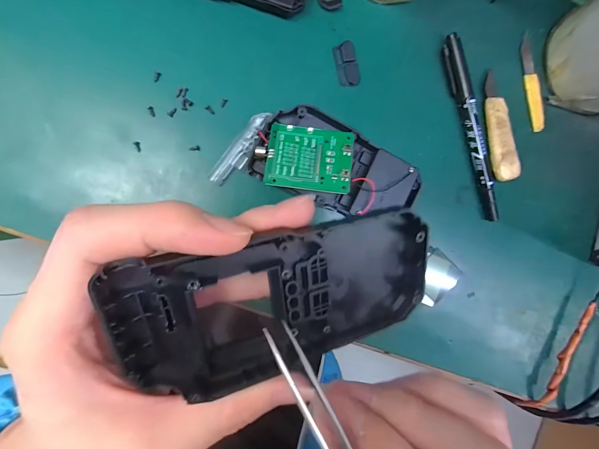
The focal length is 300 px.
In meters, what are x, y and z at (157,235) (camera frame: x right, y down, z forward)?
(-0.040, 0.003, 0.086)

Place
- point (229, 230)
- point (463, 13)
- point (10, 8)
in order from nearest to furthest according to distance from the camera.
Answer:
point (229, 230) < point (10, 8) < point (463, 13)

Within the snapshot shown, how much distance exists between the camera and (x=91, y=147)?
19.6cm

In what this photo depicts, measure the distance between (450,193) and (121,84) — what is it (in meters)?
0.243

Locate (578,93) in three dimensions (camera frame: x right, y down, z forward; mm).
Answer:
(204, -96, 223)

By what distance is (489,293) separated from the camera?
242mm

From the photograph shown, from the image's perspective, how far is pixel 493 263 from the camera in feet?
0.808

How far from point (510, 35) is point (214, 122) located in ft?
0.766

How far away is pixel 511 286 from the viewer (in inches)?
9.72

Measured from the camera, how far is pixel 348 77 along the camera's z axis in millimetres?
218

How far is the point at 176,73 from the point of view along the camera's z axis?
0.662 feet

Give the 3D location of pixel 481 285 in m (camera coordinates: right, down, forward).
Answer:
(0.143, 0.048, 0.240)

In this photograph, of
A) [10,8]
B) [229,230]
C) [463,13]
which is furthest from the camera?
[463,13]

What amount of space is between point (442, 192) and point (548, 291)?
0.128 m

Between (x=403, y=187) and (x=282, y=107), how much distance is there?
103 millimetres

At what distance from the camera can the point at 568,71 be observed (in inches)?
8.67

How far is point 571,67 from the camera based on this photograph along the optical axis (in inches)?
8.53

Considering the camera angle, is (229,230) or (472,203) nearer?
(229,230)

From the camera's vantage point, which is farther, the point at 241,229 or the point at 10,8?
the point at 10,8

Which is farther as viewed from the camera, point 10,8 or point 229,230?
point 10,8

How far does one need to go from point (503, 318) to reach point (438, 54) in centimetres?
21.3

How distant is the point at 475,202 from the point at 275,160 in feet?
0.519

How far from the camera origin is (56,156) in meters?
0.194
